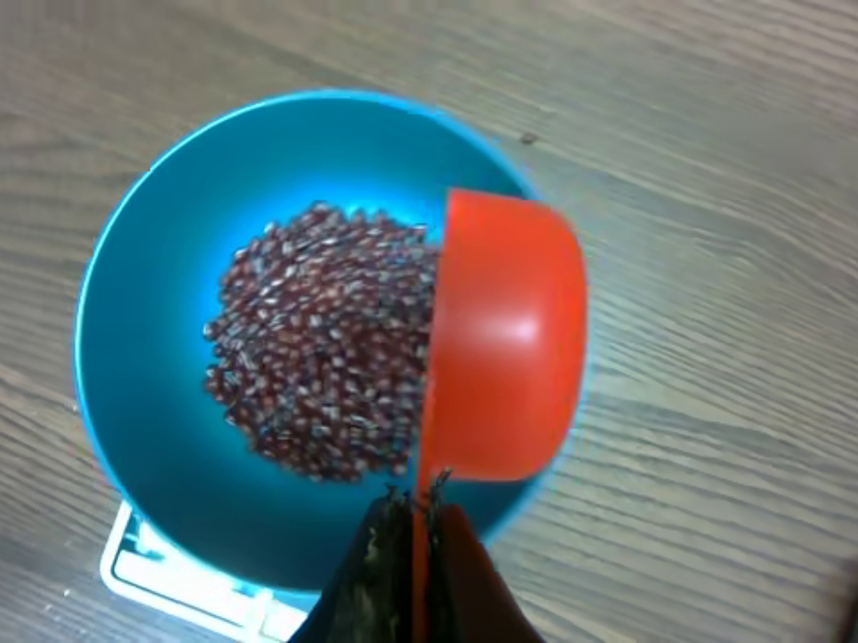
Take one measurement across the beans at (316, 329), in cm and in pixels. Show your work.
True size ≈ 11.5 cm
Edges: (298, 474), (333, 205)
Apparent size = sqrt((333 - 298)^2 + (474 - 205)^2) = 271 px
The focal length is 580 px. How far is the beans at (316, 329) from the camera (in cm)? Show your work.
Depth = focal length * true size / apparent size = 580 * 11.5 / 271 = 24.6 cm
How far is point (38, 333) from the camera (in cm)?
28.7
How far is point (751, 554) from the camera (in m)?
0.288
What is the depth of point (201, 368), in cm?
23.9
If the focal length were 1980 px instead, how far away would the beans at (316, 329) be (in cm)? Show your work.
Depth = focal length * true size / apparent size = 1980 * 11.5 / 271 = 84.0 cm
